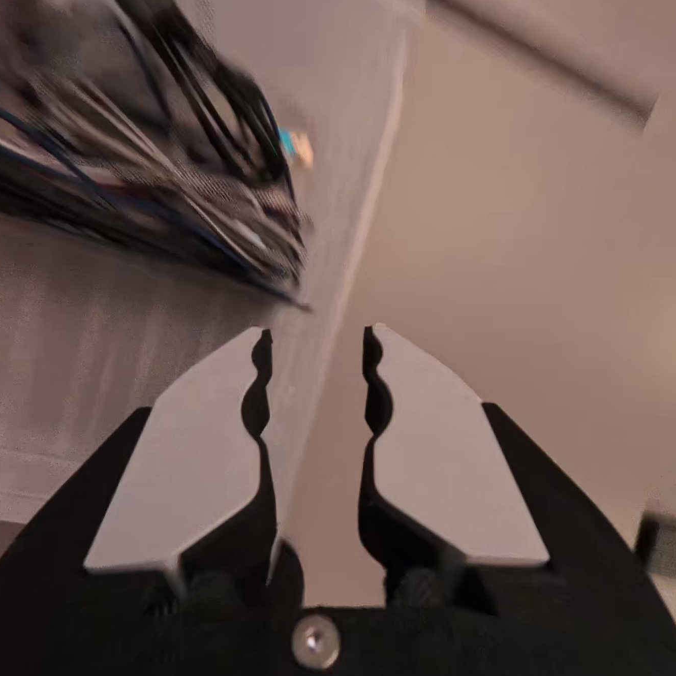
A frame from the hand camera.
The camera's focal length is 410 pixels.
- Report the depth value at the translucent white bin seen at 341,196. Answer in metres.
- 0.294 m.
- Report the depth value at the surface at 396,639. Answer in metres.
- 0.049 m.
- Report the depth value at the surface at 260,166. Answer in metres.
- 0.249 m.
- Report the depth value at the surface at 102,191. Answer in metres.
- 0.213 m.
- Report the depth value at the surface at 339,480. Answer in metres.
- 0.307 m.
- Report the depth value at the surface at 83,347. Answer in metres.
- 0.251 m.
